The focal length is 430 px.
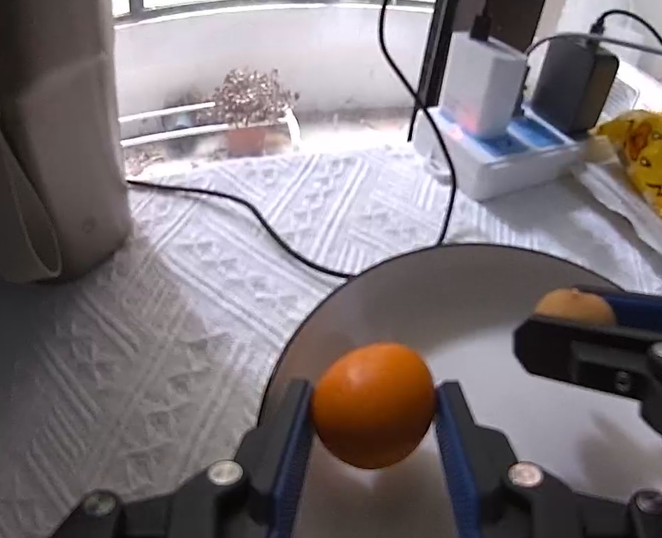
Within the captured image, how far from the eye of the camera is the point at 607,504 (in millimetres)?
62

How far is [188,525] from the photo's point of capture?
0.06m

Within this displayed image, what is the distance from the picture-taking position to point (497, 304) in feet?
0.55

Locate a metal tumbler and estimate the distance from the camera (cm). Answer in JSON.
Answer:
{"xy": [38, 94], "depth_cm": 11.6}

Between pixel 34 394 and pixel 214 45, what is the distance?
1540 millimetres

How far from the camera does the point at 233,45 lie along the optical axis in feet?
4.58

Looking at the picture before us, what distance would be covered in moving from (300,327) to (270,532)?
76 mm

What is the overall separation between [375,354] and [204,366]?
78mm

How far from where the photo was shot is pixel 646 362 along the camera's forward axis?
81 mm

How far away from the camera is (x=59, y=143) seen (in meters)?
0.14

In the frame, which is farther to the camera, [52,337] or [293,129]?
[293,129]

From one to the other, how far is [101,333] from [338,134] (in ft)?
4.92

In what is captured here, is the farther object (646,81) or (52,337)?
(646,81)

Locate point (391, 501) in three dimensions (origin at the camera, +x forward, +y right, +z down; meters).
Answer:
(0.120, 0.018, 0.073)

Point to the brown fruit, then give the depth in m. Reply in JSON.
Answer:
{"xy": [574, 306], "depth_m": 0.115}

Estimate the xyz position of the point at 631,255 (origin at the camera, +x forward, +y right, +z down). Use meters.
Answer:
(0.217, 0.184, -0.010)

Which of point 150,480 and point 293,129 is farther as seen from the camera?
point 293,129

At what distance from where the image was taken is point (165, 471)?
127mm

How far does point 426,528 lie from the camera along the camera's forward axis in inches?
4.45
